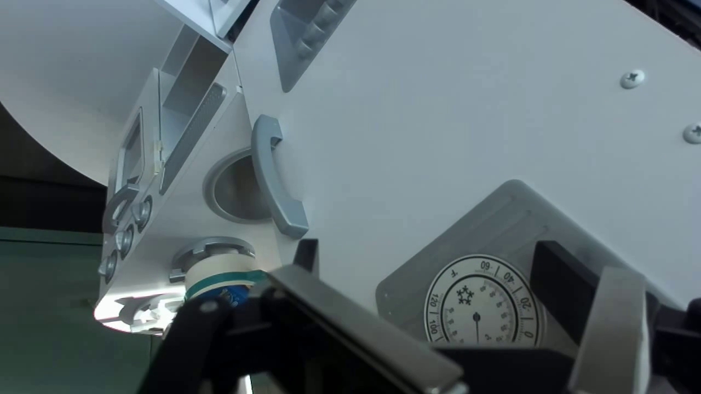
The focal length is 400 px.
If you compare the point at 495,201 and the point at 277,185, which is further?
the point at 277,185

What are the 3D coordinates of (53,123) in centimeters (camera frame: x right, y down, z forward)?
(-66.6, -16.8, 89.6)

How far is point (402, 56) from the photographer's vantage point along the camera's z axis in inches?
10.97

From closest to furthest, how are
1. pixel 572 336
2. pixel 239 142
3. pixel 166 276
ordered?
pixel 572 336, pixel 239 142, pixel 166 276

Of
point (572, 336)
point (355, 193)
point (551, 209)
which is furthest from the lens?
point (355, 193)

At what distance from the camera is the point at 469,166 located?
8.62 inches

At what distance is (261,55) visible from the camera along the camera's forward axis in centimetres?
43.6

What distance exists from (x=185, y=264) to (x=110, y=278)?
143 millimetres

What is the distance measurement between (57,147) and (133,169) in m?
0.352

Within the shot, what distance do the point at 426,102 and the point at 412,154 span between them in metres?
0.035

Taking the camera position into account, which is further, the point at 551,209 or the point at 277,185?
the point at 277,185

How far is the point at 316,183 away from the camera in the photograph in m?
0.310

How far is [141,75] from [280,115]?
65.5cm

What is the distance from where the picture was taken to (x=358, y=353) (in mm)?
81

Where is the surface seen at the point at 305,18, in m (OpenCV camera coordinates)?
(-0.049, -0.191, 0.424)

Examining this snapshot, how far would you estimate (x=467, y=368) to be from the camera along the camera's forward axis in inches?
3.44

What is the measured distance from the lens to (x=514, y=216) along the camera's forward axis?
0.194 metres

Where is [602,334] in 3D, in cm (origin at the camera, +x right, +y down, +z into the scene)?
(5.7, 3.1, 9.1)

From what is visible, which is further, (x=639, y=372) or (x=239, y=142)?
(x=239, y=142)

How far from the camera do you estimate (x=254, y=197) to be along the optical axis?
585 mm

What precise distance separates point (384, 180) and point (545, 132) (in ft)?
0.327

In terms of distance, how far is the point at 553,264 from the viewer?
0.149 metres

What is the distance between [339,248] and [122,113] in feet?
2.833
